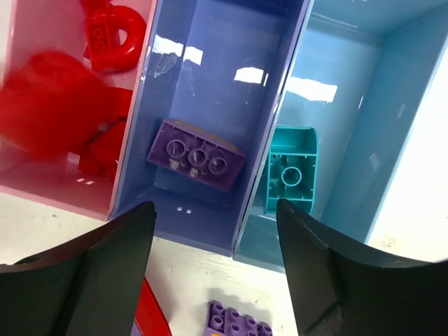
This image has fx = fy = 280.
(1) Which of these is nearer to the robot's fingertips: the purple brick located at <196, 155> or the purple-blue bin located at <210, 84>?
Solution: The purple brick.
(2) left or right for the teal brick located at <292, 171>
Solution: Right.
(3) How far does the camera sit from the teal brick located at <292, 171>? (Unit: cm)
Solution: 18.2 cm.
